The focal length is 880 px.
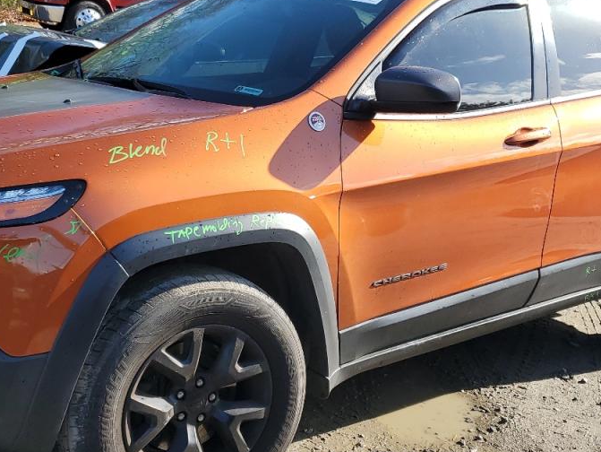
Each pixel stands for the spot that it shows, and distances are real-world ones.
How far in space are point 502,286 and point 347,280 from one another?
35.4 inches

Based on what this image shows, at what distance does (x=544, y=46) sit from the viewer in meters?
3.82

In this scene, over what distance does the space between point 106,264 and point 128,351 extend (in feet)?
0.91

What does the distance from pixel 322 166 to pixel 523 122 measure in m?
1.08

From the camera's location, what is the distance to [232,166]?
2811 millimetres

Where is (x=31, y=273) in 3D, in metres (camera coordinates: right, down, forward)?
(-0.75, 0.13, 2.42)

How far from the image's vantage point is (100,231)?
2519 millimetres

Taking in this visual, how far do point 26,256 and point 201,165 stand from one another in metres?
0.63

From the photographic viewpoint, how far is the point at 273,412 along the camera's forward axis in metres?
2.99

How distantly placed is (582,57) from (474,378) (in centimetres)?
157

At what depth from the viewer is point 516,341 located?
486cm

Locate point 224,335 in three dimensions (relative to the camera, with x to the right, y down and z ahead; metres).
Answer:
(-0.25, 0.35, 2.84)

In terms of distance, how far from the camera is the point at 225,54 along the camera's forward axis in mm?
3529

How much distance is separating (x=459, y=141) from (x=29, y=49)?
442 centimetres

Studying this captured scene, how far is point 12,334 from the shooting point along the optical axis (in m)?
2.43

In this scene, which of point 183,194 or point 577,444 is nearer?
point 183,194

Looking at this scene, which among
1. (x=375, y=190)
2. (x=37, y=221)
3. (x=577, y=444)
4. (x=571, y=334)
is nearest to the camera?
(x=37, y=221)

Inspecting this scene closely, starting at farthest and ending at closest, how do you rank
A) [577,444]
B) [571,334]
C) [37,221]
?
[571,334], [577,444], [37,221]

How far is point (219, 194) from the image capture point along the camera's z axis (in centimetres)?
276

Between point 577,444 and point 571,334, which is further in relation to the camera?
point 571,334

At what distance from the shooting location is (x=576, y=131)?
151 inches

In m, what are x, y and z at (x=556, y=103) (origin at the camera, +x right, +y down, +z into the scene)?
(1.09, -0.52, 3.81)
